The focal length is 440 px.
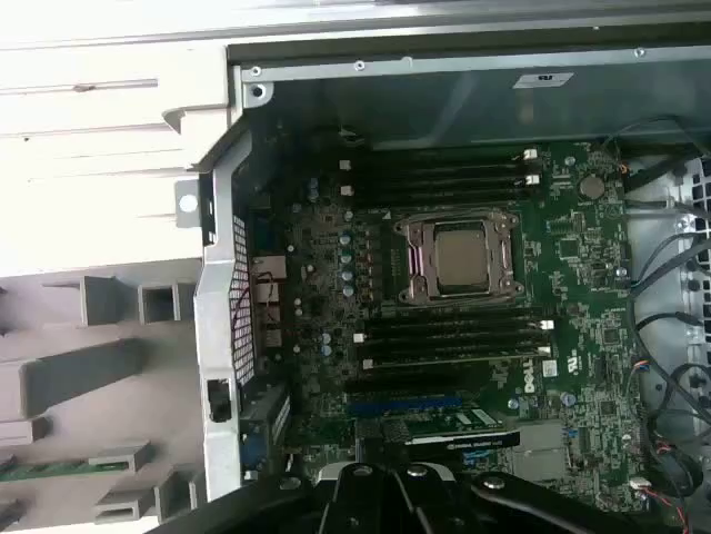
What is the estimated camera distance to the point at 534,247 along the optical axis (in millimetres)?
362

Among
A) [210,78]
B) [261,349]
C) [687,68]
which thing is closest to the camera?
[210,78]

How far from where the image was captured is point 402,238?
1.176ft

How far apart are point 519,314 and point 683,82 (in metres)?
0.187

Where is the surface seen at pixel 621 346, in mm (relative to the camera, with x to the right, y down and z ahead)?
(221, 60, 360)

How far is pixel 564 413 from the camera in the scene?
0.358m

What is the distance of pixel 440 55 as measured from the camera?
0.212 m

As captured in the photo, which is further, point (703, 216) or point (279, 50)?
point (703, 216)

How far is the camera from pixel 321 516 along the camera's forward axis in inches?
4.22

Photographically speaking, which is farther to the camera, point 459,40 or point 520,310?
point 520,310

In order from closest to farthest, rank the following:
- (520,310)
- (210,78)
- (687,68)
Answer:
(210,78)
(687,68)
(520,310)

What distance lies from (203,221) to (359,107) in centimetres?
12.5

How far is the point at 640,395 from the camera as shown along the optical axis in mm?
360

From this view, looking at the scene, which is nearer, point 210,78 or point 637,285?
point 210,78

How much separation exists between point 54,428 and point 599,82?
0.469 metres

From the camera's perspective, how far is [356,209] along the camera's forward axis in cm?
35.8

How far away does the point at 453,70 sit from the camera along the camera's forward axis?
214 mm

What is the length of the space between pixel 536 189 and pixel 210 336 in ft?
0.935

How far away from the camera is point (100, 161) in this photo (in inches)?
14.67

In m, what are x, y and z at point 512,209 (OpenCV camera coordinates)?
(0.131, -0.053, 0.363)

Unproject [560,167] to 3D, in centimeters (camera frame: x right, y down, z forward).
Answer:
(17.3, -8.8, 36.5)

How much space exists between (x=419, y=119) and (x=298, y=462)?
0.276 m

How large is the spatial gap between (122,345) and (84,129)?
0.189m
